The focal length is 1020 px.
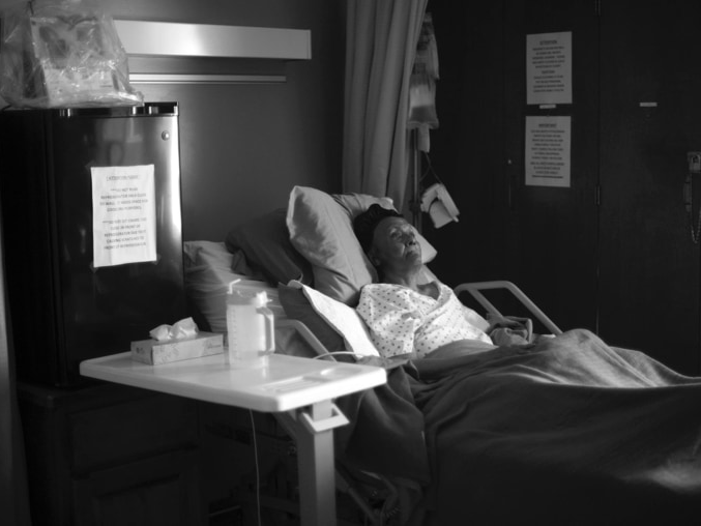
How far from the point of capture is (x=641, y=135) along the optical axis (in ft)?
12.7

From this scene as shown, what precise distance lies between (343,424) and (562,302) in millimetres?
2129

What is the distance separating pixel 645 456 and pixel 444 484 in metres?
0.53

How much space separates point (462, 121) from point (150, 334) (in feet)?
7.45

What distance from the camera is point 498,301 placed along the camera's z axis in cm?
441

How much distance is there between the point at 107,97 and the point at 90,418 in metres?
0.87

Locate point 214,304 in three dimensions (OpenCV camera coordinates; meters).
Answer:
(-0.41, 0.13, 3.05)

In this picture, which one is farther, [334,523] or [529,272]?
[529,272]

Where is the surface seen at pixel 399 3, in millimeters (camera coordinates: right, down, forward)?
(185, -988, 3870)

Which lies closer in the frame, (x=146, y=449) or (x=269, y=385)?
(x=269, y=385)

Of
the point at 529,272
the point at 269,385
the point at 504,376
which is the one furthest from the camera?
the point at 529,272

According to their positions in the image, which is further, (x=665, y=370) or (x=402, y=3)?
(x=402, y=3)

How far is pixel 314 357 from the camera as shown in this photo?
2.87m

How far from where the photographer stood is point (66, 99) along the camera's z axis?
108 inches

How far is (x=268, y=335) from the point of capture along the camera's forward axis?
241 cm

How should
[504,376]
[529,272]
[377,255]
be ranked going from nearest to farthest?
[504,376]
[377,255]
[529,272]

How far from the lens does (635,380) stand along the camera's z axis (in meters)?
2.71

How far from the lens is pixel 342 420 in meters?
2.24

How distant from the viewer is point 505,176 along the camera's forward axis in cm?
434

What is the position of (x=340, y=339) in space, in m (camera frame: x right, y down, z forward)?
(-0.03, 0.22, 2.96)

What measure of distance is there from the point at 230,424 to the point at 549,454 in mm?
1314

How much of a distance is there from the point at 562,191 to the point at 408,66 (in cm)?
83

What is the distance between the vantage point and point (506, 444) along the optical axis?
8.03ft
